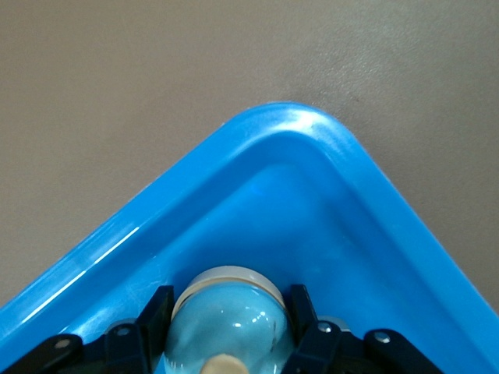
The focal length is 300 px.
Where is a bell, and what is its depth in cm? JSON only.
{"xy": [230, 323], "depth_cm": 12.0}
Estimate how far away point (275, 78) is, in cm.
15.7
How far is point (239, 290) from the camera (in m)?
0.129
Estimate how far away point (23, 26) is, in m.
0.166
